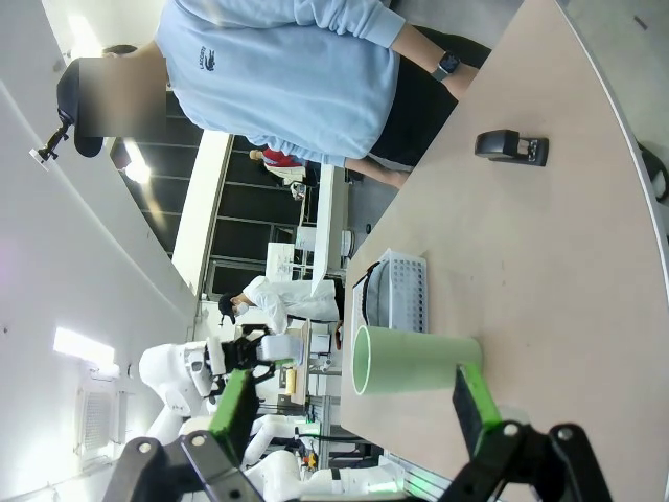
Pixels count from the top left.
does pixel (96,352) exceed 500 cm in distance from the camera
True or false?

false

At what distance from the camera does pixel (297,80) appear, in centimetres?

Maybe 69.8 cm.

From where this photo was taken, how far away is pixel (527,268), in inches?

The depth is 15.3 in.

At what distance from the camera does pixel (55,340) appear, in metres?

Roughly 2.001 m.

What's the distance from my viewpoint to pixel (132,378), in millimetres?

Pixel (132,378) sits about 3268 mm away.

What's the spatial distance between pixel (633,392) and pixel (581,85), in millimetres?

Close to 292 mm.

